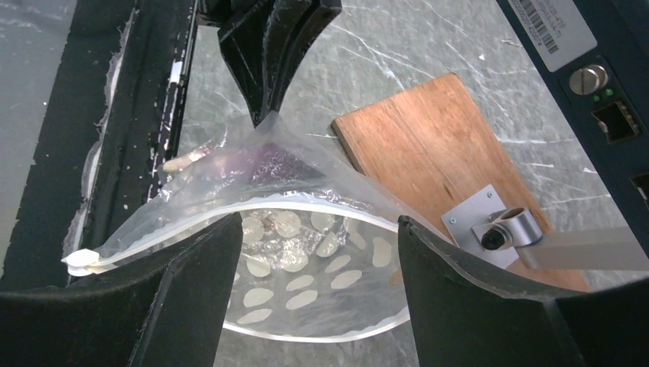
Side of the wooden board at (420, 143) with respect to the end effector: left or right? Right, I think.
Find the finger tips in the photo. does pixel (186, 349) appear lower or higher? In the photo, pixel (186, 349) appears lower than the finger tips.
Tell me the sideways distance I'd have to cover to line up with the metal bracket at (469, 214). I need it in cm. 19 cm right, roughly.
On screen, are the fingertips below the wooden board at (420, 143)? Yes.
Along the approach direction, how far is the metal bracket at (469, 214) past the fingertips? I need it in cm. Roughly 16 cm.
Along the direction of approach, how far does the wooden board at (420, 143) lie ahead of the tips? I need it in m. 0.24 m forward.
